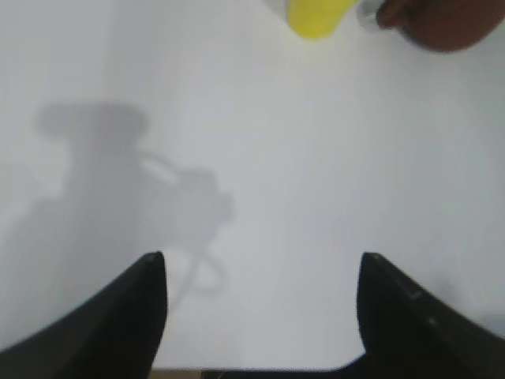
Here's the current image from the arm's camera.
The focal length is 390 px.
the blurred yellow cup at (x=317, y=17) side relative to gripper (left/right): Right
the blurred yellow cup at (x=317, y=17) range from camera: 336 millimetres
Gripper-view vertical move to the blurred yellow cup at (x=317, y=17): Up
